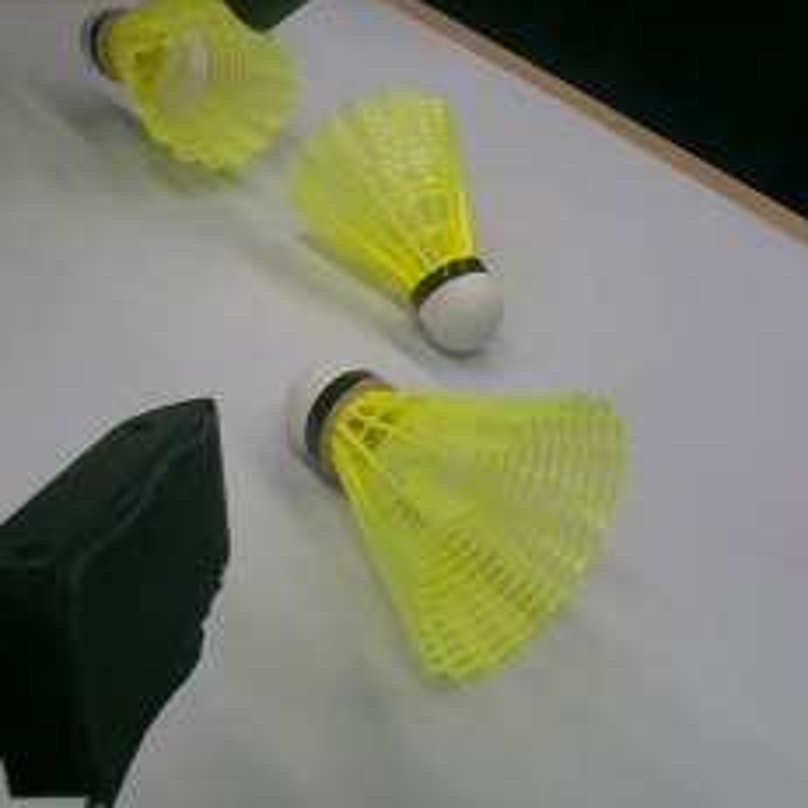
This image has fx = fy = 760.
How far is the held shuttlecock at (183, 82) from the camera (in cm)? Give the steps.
Actual span ≈ 5.2 cm
Edge pixels: (136, 115), (257, 32)
Span in the image = √((257 − 136)² + (115 − 32)²) = 147 px
Depth = focal length × actual span / span in the image = 760 × 5.2 / 147 = 26.9 cm
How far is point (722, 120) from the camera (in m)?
1.65
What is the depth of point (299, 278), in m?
0.26
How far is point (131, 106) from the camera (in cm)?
30.9
